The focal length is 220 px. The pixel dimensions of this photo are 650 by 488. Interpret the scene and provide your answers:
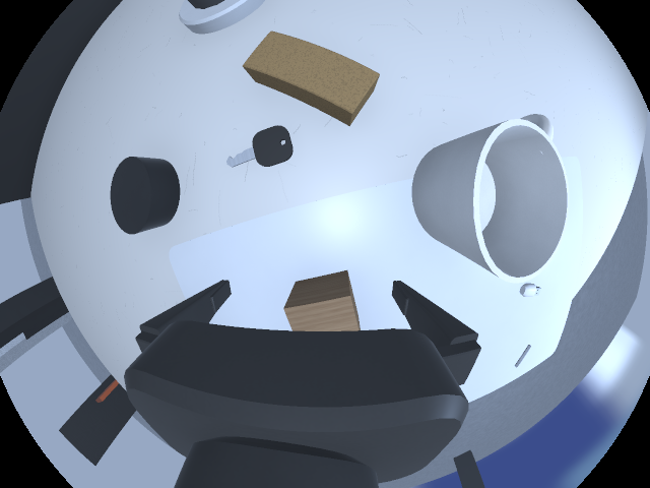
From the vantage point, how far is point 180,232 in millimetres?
159

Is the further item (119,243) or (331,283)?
(119,243)

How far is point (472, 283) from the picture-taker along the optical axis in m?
0.155

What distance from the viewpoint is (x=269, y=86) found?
0.411 feet

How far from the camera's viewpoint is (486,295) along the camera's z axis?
15.7 centimetres

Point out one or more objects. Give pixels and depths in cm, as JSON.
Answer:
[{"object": "mug", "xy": [507, 196], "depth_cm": 11.8}, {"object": "cube", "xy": [323, 304], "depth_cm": 12.1}, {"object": "key", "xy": [266, 147], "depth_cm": 13.6}, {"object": "cylinder", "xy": [144, 193], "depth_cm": 11.6}, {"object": "plug", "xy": [529, 290], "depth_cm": 14.2}, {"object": "box", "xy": [312, 75], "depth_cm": 10.1}]

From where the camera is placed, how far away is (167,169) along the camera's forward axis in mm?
135

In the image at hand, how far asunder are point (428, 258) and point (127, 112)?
0.324m

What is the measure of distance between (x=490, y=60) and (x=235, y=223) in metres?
0.267

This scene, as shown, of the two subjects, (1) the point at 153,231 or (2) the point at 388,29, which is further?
(1) the point at 153,231

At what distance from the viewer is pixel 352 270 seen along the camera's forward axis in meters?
0.158

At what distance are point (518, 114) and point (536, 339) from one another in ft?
0.883

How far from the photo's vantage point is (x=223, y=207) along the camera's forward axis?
152 millimetres

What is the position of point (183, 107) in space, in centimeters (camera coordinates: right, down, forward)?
(-12.0, -11.6, 13.2)

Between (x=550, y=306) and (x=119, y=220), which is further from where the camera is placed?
(x=550, y=306)

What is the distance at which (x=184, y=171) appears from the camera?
0.478 ft

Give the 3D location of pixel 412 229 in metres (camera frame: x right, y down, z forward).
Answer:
(0.063, -0.011, 0.148)

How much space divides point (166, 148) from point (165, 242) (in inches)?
3.31
